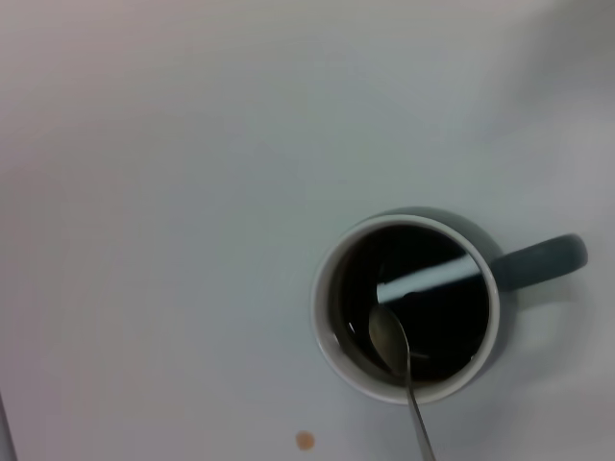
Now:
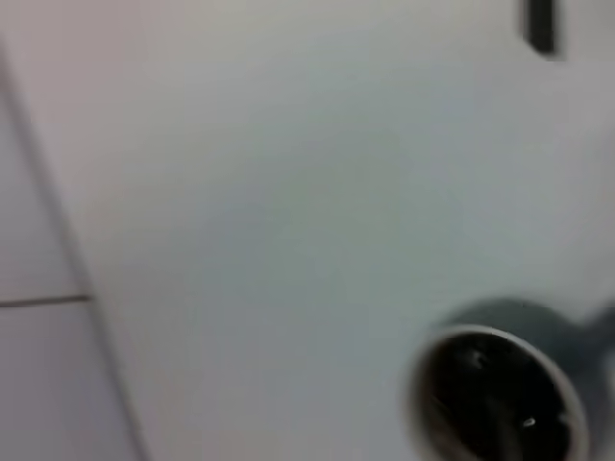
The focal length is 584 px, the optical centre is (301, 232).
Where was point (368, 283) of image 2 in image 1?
[300, 207]
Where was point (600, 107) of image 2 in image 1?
[545, 43]
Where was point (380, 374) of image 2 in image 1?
[302, 300]
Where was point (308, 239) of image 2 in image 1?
[241, 158]
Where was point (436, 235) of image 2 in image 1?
[375, 160]
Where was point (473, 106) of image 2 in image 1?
[425, 32]
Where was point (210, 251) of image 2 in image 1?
[130, 165]
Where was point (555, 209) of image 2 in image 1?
[493, 140]
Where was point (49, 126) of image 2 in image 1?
out of view
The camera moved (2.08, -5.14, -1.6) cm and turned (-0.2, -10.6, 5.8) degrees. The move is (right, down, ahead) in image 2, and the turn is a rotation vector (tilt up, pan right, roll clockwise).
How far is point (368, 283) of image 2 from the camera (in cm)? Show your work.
Same point in image 1: (300, 207)
Lens distortion: small
Corrected for the turn = (300, 207) rotated by (0.2, 10.6, -5.8) degrees = (406, 199)
Shift in y = 199 - 283 = -84 px
Pixels from centre = 199 - 232 = -33 px
Depth = (focal length * move down - pixels from centre * move ahead) / shift = (584 * (-5.14) - (-33) * (-1.6)) / (-84) = (-3001.76 - 52.8) / (-84) = -3054.56 / (-84) = 36.4 cm
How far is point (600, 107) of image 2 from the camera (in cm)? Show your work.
Same point in image 1: (545, 43)
Lens distortion: small
Corrected for the turn = (545, 43) rotated by (0.2, 10.6, -5.8) degrees = (661, -10)
Shift in y = -10 - 107 = -117 px
Pixels from centre = -10 - 232 = -242 px
Depth = (focal length * move down - pixels from centre * move ahead) / shift = (584 * (-5.14) - (-242) * (-1.6)) / (-117) = (-3001.76 - 387.2) / (-117) = -3388.96 / (-117) = 29.0 cm
